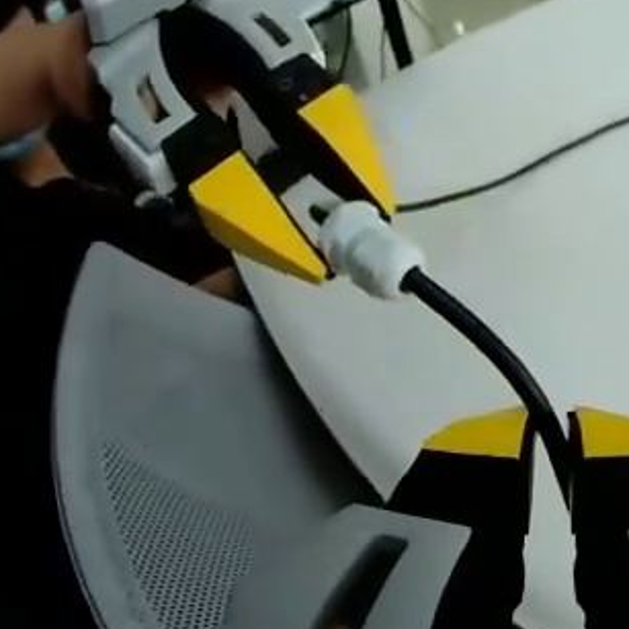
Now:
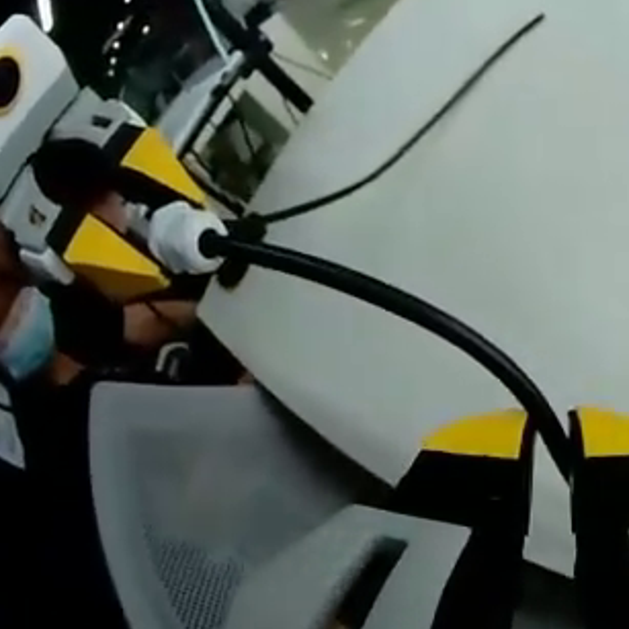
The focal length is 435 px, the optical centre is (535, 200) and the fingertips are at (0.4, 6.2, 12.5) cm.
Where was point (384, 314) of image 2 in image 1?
[444, 325]
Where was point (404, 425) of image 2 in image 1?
[406, 423]
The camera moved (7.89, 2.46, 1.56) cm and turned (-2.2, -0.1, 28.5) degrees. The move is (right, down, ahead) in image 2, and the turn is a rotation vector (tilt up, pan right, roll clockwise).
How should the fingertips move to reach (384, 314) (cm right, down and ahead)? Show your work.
Same point in image 1: (444, 325)
Lens distortion: too large to triangulate
Depth: about 29.5 cm
Right of the camera: about -11.0 cm
Down from the camera: about 8.3 cm
From the fingertips = (right, down, depth) - fingertips = (-11.0, 8.3, 29.5) - (0.4, 6.2, 12.5) = (-11.4, 2.1, 17.0) cm
Between the fingers? no
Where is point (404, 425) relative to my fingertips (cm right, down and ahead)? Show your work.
Same point in image 1: (406, 423)
Lens distortion: too large to triangulate
Depth: about 23.6 cm
Right of the camera: about -8.2 cm
Down from the camera: about 14.0 cm
From the fingertips = (right, down, depth) - fingertips = (-8.2, 14.0, 23.6) - (0.4, 6.2, 12.5) = (-8.6, 7.8, 11.1) cm
Between the fingers? no
